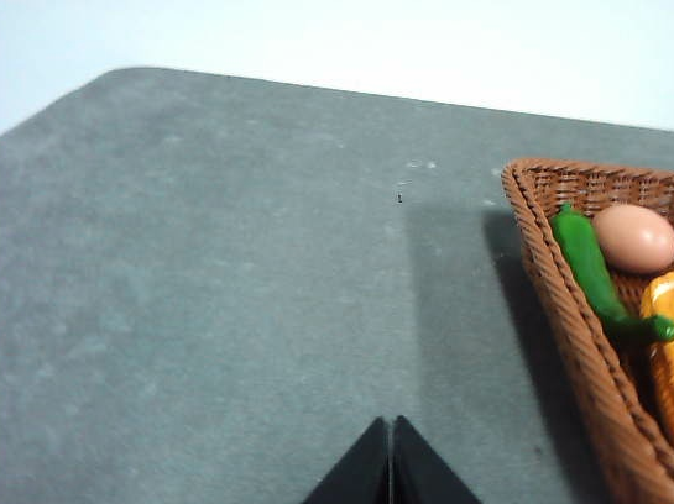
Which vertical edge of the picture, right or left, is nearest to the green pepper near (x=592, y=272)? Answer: right
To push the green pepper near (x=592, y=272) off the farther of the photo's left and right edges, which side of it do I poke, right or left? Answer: right
